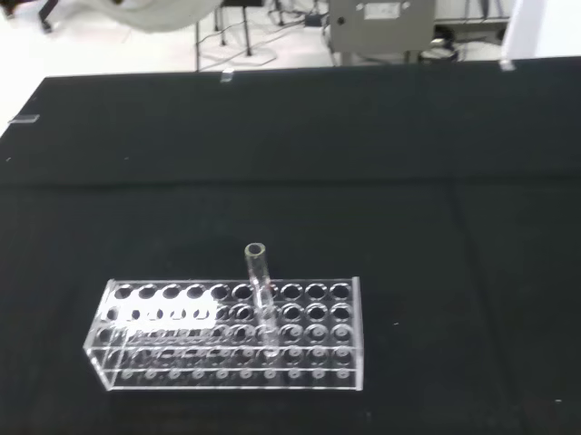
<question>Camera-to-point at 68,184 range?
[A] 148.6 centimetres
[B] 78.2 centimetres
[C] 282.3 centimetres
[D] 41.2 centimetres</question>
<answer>B</answer>
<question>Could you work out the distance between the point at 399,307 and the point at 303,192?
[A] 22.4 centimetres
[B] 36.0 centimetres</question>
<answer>A</answer>
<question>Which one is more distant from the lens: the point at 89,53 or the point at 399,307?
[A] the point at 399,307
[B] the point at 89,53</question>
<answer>B</answer>
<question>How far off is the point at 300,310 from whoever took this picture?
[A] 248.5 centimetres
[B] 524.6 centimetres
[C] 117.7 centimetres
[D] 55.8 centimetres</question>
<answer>D</answer>
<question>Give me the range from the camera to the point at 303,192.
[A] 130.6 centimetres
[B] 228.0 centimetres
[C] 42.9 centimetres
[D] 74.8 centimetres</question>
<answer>D</answer>
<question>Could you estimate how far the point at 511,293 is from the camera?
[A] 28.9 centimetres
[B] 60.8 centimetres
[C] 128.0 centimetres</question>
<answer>B</answer>
